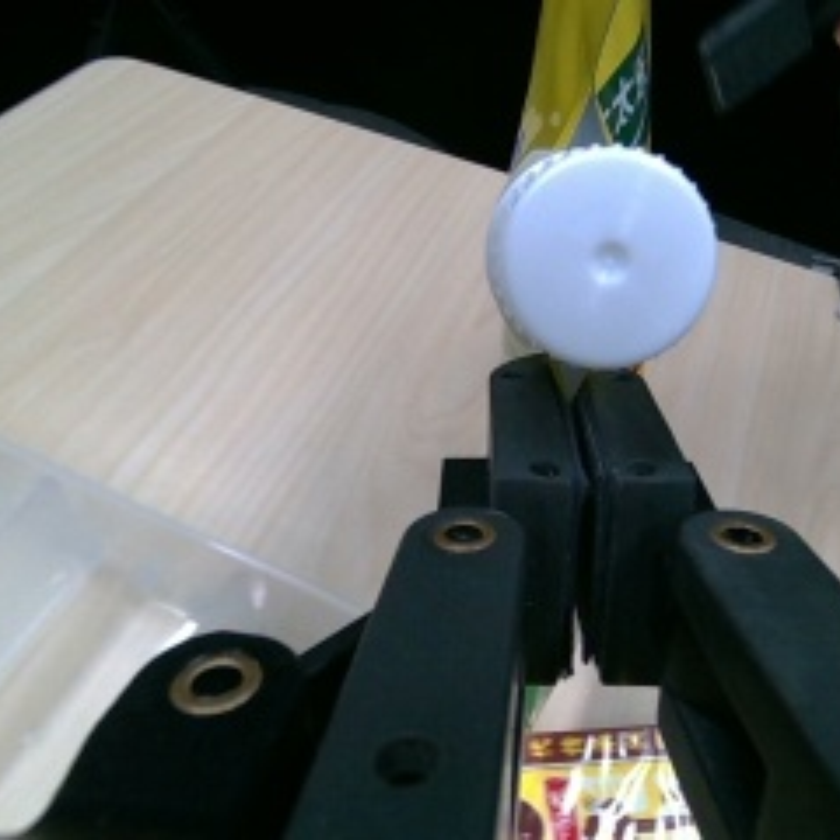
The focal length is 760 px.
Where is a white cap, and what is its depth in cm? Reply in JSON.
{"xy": [603, 243], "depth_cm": 8.7}
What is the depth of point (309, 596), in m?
0.25
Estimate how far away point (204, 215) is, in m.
0.44
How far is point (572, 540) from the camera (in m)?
0.09
